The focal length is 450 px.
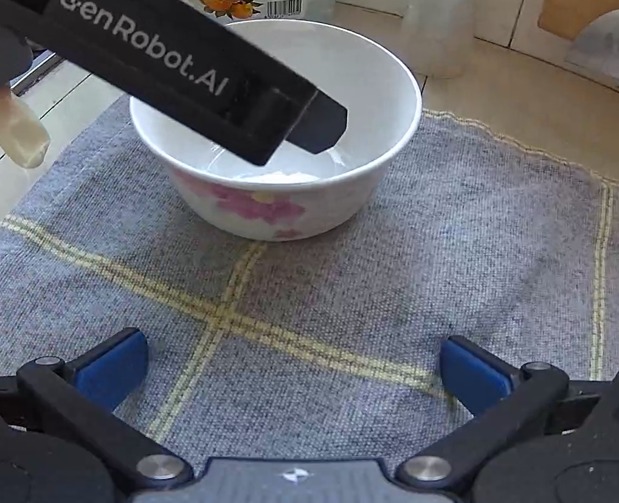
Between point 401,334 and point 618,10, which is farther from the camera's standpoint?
point 618,10

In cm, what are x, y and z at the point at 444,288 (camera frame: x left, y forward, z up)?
(-5.1, 16.7, -1.4)

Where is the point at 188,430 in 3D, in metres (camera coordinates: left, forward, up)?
(0.038, 0.134, -0.058)

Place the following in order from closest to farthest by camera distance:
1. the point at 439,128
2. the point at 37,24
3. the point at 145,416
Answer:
1. the point at 37,24
2. the point at 145,416
3. the point at 439,128

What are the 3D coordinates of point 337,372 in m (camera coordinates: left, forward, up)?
(-0.010, 0.148, -0.041)

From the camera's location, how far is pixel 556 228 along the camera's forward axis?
7.47 inches

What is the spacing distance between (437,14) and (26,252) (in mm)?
255

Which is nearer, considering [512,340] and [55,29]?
[55,29]

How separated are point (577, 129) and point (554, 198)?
83mm

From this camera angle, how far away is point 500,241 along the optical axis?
0.183 metres

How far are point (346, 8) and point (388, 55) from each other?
18.3cm

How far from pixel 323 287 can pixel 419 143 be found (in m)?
0.098

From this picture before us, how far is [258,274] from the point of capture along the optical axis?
0.169m

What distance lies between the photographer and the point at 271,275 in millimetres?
169

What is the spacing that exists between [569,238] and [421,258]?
0.080 metres

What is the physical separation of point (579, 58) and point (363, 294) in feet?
0.632

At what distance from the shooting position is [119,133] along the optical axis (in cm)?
21.3

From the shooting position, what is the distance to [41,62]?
10.11 inches

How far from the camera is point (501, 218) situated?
190 millimetres

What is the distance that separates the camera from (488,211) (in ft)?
0.630

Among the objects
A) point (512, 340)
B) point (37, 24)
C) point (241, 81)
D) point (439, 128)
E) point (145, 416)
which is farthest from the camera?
point (439, 128)

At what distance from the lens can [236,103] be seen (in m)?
0.097

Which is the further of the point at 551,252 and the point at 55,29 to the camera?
the point at 551,252
